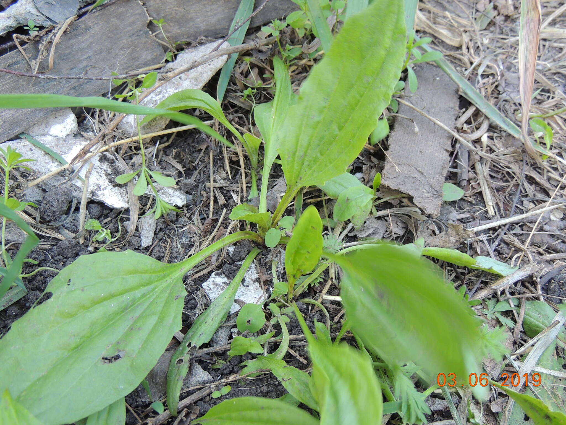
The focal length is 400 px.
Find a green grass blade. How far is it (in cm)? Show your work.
Pixel: (43, 148)
Edges: (20, 132), (67, 163)
Size in the image = sqrt((67 - 20)**2 + (163 - 132)**2) = 56 px
Real size ~ 3.0 cm
Depth = focal length * real size / size in the image = 400 * 3.0 / 56 = 21.4 cm
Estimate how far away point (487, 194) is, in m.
0.239
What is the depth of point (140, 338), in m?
0.171
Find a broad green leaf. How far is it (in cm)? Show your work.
Pixel: (202, 332)
Edges: (167, 404), (253, 249)
Size in the image = sqrt((253 - 167)**2 + (404 - 249)**2) = 177 px
Real size ~ 8.3 cm
Depth = focal length * real size / size in the image = 400 * 8.3 / 177 = 18.8 cm
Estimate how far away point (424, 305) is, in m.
0.138
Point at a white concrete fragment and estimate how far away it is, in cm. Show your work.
Pixel: (98, 173)
Edges: (5, 142), (181, 205)
Size in the image = sqrt((181 - 5)**2 + (205 - 142)**2) = 187 px
Real size ~ 10.3 cm
Depth = focal length * real size / size in the image = 400 * 10.3 / 187 = 22.0 cm
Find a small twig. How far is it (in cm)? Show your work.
Pixel: (84, 202)
Edges: (81, 244), (91, 162)
Size in the image = sqrt((91 - 81)**2 + (244 - 162)**2) = 83 px
Real size ~ 4.4 cm
Depth = focal length * real size / size in the image = 400 * 4.4 / 83 = 21.2 cm
